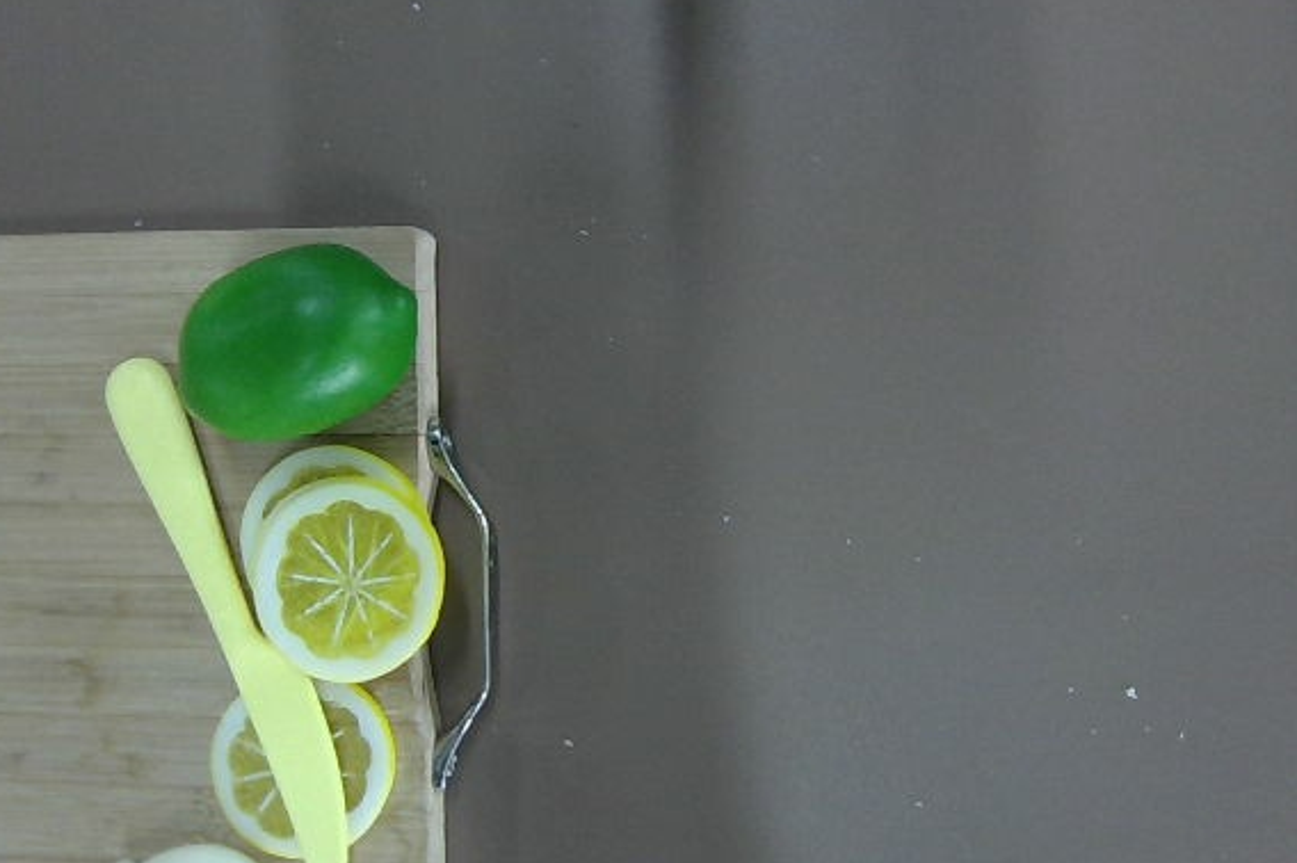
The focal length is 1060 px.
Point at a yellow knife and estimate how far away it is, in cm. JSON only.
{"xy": [229, 613], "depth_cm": 32.0}
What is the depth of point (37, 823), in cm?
33.6
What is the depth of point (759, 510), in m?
0.333
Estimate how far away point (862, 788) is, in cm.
33.1
